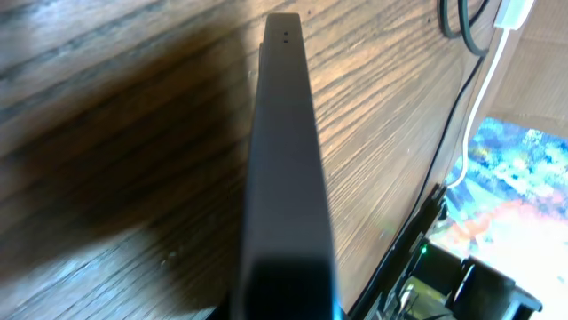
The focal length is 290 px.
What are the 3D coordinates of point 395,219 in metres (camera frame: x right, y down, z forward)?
(0.142, 0.075, 0.370)

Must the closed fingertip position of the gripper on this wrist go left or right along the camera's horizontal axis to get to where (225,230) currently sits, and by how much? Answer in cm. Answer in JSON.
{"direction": "left", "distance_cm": 2.3}

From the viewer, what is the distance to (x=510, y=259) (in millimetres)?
1039

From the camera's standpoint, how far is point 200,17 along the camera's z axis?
0.074m

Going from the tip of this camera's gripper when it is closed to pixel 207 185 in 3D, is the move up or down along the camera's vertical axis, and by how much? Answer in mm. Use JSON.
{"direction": "up", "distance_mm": 25}

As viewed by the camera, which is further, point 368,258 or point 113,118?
point 368,258

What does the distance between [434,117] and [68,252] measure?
1.099 ft

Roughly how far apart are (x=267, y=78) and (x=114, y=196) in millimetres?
51

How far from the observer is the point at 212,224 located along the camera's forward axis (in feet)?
0.357

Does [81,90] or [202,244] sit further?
[202,244]

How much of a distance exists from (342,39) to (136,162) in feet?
0.317

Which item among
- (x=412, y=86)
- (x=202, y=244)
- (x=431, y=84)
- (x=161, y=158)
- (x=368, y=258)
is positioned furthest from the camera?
(x=368, y=258)

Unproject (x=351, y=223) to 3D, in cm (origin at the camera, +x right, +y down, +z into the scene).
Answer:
(5.6, 5.2, 23.8)

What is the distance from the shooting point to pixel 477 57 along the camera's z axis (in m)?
0.360

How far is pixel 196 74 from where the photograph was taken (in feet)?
0.261

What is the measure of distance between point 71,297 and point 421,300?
1.564 ft

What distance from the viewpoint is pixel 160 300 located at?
10.4 centimetres

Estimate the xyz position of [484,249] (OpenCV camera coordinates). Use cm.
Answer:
(76.3, 33.8, 109.2)

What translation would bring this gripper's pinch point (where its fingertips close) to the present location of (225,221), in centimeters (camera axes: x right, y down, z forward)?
(-2.2, -1.0, 1.9)

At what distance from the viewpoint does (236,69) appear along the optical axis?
8.9 centimetres

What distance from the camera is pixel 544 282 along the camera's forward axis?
3.296 ft

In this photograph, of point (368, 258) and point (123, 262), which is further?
point (368, 258)

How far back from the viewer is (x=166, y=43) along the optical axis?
0.231 feet

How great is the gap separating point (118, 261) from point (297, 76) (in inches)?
2.90

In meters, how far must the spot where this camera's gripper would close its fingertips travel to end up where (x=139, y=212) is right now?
0.047

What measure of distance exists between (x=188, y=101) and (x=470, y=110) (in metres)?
0.513

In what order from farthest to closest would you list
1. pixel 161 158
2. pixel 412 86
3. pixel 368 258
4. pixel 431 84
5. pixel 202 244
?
pixel 368 258 > pixel 431 84 > pixel 412 86 > pixel 202 244 > pixel 161 158
